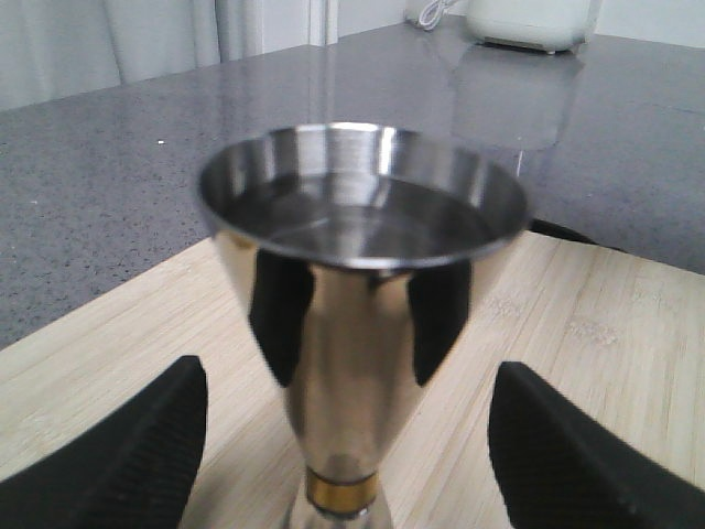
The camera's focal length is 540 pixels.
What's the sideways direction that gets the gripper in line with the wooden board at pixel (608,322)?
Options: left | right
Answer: right
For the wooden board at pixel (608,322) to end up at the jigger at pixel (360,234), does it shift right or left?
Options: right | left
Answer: left
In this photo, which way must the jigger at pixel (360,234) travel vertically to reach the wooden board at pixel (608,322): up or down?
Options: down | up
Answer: down
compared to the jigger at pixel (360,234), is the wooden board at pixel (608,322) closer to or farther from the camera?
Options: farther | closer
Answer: farther
